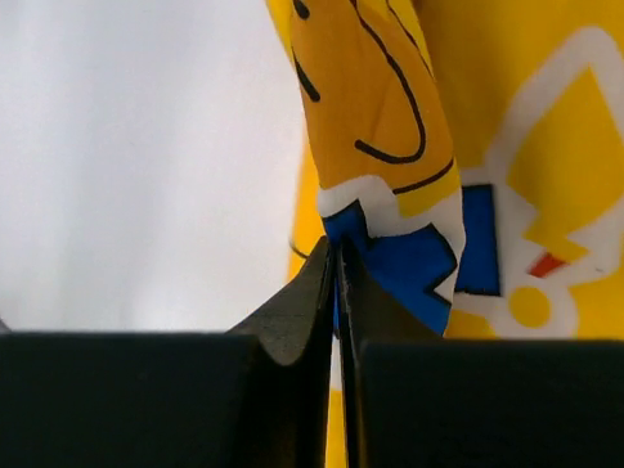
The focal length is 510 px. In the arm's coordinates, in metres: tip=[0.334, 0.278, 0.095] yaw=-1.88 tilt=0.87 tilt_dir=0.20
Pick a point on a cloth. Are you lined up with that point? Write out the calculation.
Cloth: pixel (574, 10)
Going straight down, the gripper lands at: (419, 208)
Error right in the picture ≈ 0.054 m
Error up in the picture ≈ 0.073 m
Picture right, in the arm's axes = (cos(yaw), sin(yaw)) = (cos(-1.88), sin(-1.88)) = (-0.304, -0.953)
Picture up, in the arm's axes = (-sin(yaw), cos(yaw)) = (0.953, -0.304)
Move = error right × picture right + error up × picture up = 0.054 × (-0.304, -0.953) + 0.073 × (0.953, -0.304) = (0.053, -0.074) m
Goal = tip + move = (0.334, 0.278) + (0.053, -0.074) = (0.387, 0.204) m
Distance to move = √(0.053² + (-0.074)²) = 0.091 m
Lined up (within 0.02 m)? 0.091 ≥ 0.02, so no
